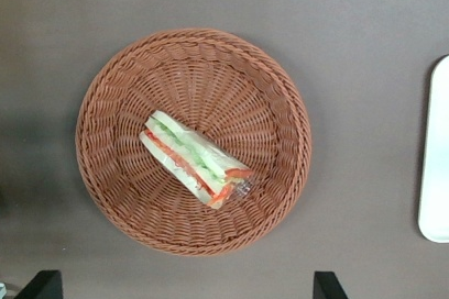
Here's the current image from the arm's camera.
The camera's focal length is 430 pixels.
Q1. does the basket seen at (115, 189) fall within 80 cm of gripper tips
Reply YES or NO.
A1. YES

Q2. Give me the range from the camera to the sandwich.
A2. roughly 48.8 cm

